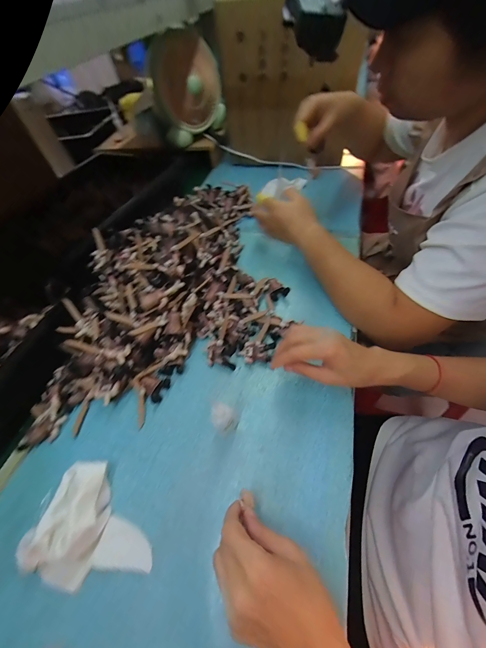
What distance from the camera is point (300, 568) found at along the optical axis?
0.213 m

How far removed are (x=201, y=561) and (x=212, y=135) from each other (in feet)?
3.115

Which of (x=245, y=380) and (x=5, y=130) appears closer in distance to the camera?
(x=245, y=380)

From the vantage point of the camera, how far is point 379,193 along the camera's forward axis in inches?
45.46

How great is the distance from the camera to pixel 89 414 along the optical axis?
0.384 metres

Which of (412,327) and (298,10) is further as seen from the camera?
(412,327)

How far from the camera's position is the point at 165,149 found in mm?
699

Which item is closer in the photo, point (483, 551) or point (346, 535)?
point (483, 551)

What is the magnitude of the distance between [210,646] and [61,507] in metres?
0.200

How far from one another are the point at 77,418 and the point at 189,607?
0.260m

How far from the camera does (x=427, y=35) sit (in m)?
0.233

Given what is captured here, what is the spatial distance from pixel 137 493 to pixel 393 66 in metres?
0.573

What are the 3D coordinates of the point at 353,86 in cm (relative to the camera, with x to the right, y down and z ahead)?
(24.2, -51.6, 57.6)

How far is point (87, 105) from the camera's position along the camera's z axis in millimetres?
1142

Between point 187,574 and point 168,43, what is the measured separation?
3.142 ft

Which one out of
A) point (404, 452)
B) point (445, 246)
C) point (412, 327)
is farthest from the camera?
point (404, 452)

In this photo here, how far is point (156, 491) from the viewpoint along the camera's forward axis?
31.7 centimetres

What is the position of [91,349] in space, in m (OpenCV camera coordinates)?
(-0.214, 0.036, 0.374)

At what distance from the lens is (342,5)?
26.9 cm

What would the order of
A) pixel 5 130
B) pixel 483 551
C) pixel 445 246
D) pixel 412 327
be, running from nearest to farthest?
1. pixel 483 551
2. pixel 445 246
3. pixel 412 327
4. pixel 5 130

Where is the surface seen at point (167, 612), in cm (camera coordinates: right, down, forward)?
(-7.4, 28.3, 25.9)

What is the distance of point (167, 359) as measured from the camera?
39.8 centimetres

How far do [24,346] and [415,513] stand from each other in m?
0.642
